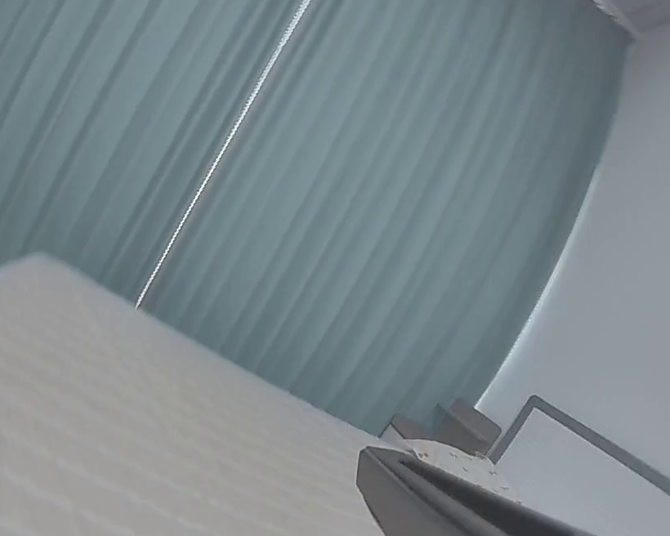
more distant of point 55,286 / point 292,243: point 292,243
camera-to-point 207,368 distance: 4.0ft
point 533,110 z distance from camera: 6.7ft
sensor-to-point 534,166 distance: 6.8ft
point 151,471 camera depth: 2.0ft
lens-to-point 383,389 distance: 6.7ft
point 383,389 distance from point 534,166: 4.2ft
